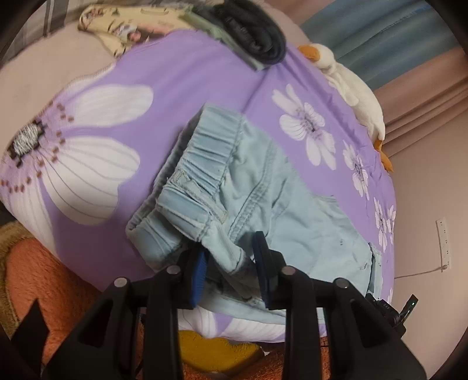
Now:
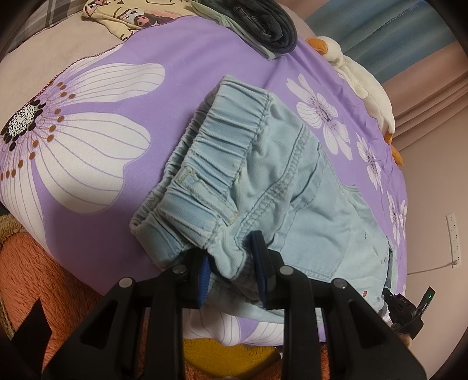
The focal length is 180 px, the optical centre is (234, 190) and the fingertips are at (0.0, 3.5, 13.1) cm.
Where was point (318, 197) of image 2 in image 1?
[292, 204]
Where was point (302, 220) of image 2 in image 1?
[281, 226]
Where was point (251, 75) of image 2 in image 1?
[236, 91]
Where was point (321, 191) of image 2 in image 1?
[294, 198]
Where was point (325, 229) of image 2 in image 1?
[301, 235]
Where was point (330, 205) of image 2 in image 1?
[303, 213]
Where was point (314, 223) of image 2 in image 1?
[291, 230]
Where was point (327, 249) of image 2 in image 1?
[301, 254]
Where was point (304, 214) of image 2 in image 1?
[282, 220]
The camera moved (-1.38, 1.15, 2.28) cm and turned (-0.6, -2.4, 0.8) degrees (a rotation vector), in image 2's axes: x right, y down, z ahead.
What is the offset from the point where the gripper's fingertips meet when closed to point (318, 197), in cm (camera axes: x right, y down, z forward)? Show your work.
Same point in image 1: (292, 204)
Lens distortion: too large to triangulate
Depth by eye ≈ 14.6 cm
Right of the camera ≈ 7.4 cm
Down from the camera ≈ 0.6 cm
Offset = (right, down, depth) − fingertips = (7.4, 0.6, 14.6) − (0.0, 3.5, 13.1) = (7.4, -2.9, 1.5) cm
Between the fingers? no
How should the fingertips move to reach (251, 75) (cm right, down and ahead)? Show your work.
Same point in image 1: (236, 91)
Lens distortion: too large to triangulate
Depth by eye ≈ 22.2 cm
Right of the camera ≈ 2.5 cm
Down from the camera ≈ -16.8 cm
Offset = (right, down, depth) − fingertips = (2.5, -16.8, 22.2) − (0.0, 3.5, 13.1) = (2.5, -20.3, 9.1) cm
Between the fingers? no
